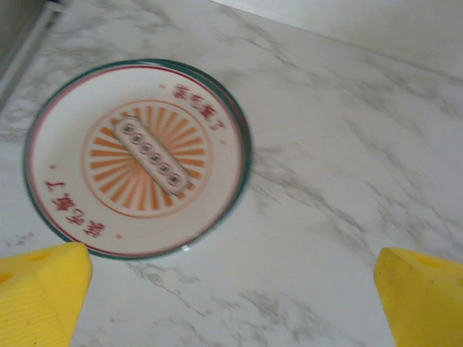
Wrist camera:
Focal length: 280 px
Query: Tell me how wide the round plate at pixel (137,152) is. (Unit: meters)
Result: 0.204 meters
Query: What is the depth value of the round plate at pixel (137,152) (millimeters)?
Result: 281 millimeters
